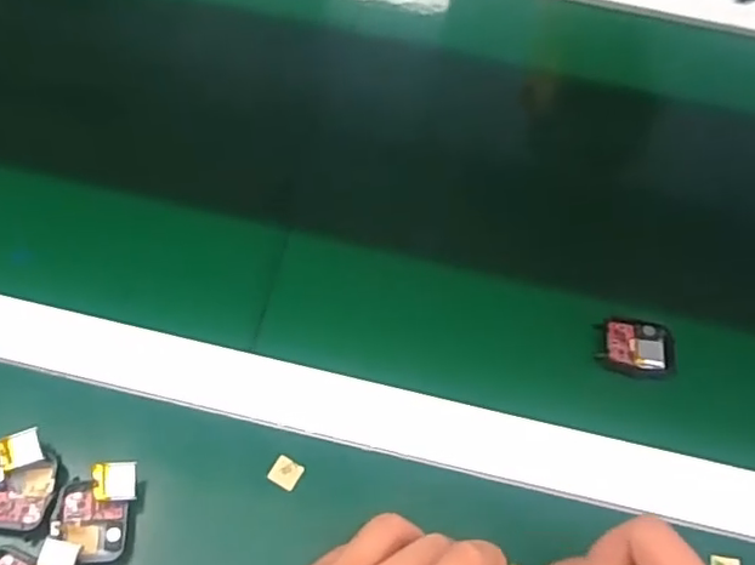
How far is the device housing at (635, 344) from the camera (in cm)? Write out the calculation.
Edges: (597, 348), (674, 348)
Real span ≈ 4.8 cm
Span in the image = 674 - 597 = 77 px
Focal length ≈ 700 px
Distance from the camera = focal length * real span / span in the image = 700 * 4.8 / 77 = 43.6 cm
